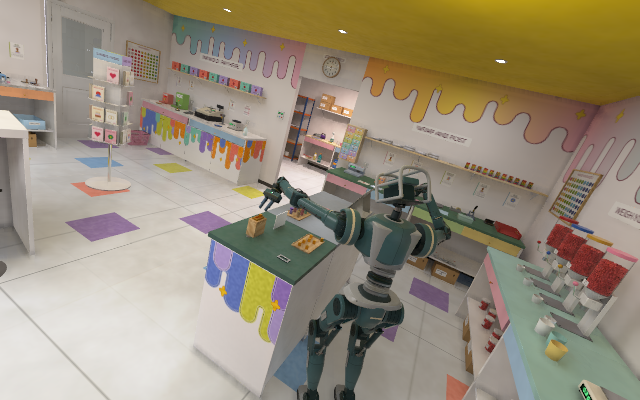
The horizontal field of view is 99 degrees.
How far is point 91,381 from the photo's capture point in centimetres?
149.8

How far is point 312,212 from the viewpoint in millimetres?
1414

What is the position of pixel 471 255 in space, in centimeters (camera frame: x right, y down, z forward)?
(216.5, 79.3, 395.7)

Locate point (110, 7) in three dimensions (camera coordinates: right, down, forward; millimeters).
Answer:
(-3504, -3220, 4632)

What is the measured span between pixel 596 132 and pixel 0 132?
16.982 ft

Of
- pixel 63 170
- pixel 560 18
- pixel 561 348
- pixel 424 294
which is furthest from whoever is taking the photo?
pixel 63 170

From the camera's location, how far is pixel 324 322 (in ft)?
4.905

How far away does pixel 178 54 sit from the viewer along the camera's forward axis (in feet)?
18.643

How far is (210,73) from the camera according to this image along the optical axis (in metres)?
5.251

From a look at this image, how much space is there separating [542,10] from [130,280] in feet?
11.074

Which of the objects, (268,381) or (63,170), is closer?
(268,381)

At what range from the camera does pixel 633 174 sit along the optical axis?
2117 millimetres

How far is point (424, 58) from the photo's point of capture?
131.65 inches

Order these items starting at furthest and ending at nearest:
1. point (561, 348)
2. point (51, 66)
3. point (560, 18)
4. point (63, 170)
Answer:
1. point (51, 66)
2. point (63, 170)
3. point (560, 18)
4. point (561, 348)

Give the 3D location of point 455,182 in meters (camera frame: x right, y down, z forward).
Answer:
(1.911, -0.247, 3.905)

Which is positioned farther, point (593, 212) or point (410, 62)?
point (410, 62)

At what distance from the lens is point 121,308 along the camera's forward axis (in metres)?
1.965

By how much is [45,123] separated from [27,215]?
125.23 inches

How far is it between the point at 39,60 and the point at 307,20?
4.151 metres

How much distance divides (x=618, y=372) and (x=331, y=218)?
5.525 ft

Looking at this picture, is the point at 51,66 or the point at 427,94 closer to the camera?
the point at 427,94

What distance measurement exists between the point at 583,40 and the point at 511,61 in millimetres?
807

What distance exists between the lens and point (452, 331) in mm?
2759
